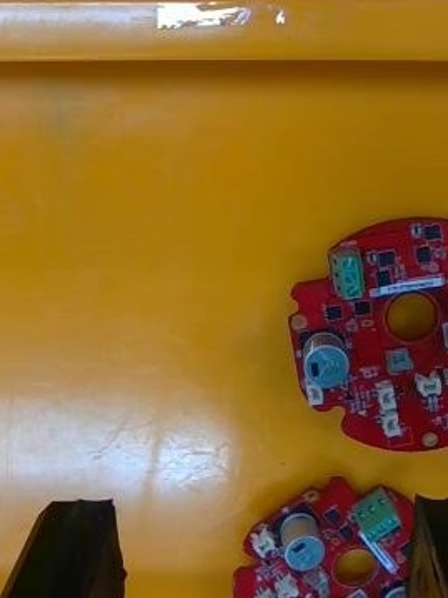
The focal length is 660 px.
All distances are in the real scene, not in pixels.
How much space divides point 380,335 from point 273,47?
0.128 m

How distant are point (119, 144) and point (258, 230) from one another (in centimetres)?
5.9

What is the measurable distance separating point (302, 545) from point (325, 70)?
18.5 cm

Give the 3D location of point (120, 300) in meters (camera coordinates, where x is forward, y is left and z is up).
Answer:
(0.257, 0.039, 0.000)

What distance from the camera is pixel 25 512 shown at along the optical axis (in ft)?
1.001

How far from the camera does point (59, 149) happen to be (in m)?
0.233

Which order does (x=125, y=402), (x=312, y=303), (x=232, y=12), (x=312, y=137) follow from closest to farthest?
(x=232, y=12) < (x=312, y=137) < (x=312, y=303) < (x=125, y=402)

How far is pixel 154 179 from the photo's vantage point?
0.773ft

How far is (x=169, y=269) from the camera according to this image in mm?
250

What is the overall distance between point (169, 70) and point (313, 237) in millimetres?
79

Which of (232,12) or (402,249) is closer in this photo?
(232,12)

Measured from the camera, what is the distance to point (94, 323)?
0.263 metres

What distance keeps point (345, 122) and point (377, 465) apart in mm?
146

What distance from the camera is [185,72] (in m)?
0.218

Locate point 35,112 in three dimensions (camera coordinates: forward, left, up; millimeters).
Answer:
(227, 66, 66)

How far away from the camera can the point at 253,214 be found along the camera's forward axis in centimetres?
23.9

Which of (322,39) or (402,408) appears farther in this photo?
(402,408)

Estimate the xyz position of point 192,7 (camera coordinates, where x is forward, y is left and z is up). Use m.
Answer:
(0.152, 0.008, 0.071)

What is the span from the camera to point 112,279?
0.254 m

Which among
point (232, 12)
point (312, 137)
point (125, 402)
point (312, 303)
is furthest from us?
point (125, 402)

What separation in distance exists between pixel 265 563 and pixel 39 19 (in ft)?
0.764

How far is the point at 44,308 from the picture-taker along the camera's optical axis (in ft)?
0.856

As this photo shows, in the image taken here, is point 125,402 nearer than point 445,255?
No
